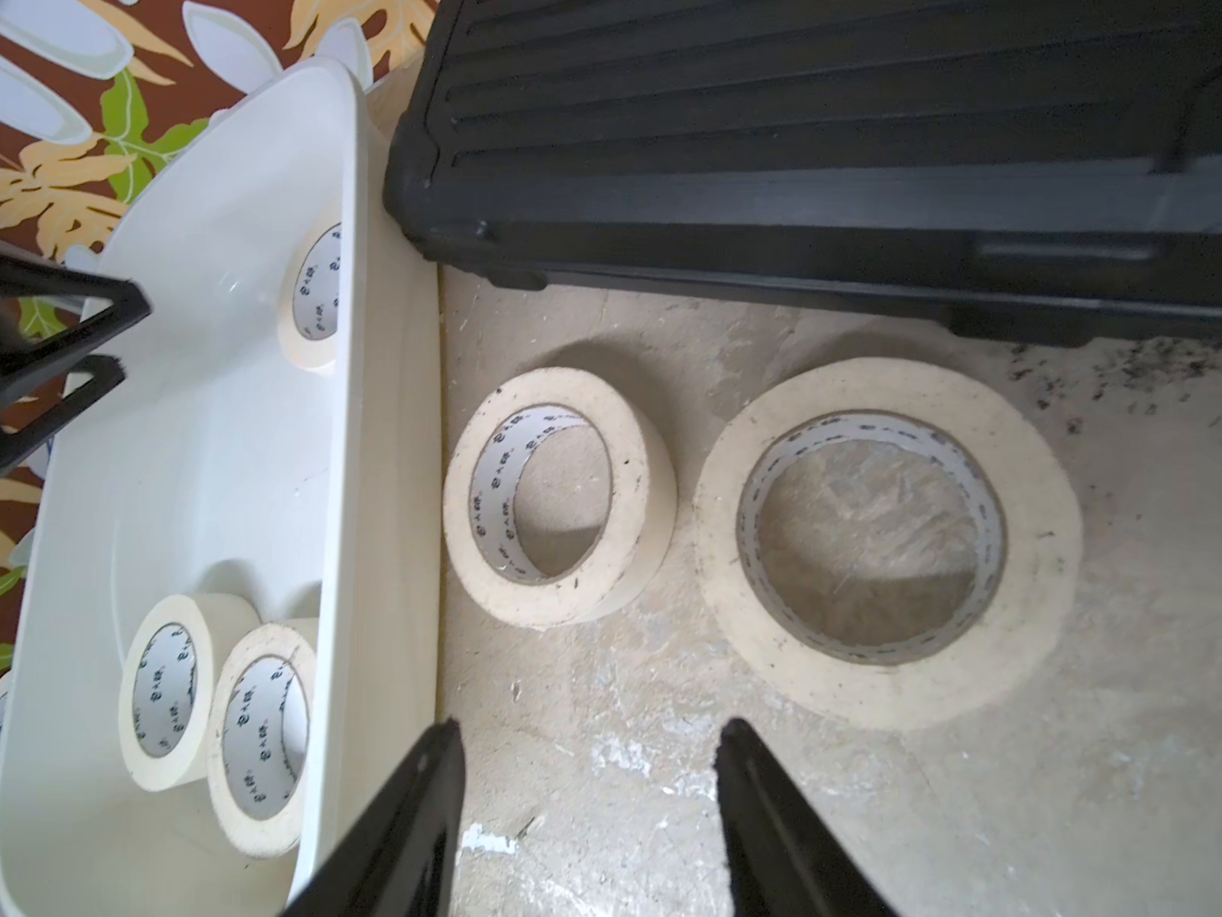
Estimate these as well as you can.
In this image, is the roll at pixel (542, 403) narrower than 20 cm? yes
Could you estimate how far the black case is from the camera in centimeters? 13.7 cm
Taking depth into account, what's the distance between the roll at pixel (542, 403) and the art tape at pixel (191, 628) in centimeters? 29.8 cm
